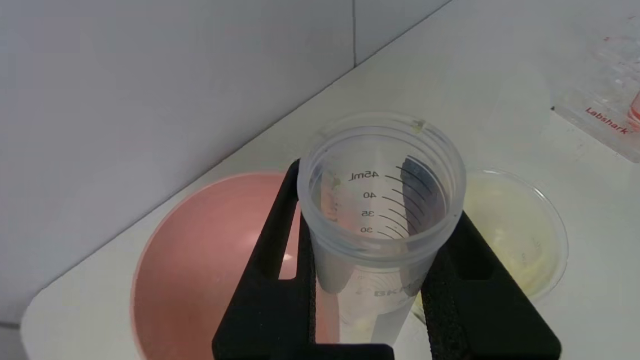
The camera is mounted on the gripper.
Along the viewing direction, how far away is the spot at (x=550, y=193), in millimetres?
~316 millimetres.
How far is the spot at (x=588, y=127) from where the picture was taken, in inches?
~13.2 inches.
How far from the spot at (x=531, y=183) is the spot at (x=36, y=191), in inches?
~15.2 inches.
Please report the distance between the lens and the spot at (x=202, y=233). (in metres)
~0.271 metres.
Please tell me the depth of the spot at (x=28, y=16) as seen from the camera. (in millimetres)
~176 millimetres.
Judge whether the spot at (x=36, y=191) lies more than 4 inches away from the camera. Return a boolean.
True
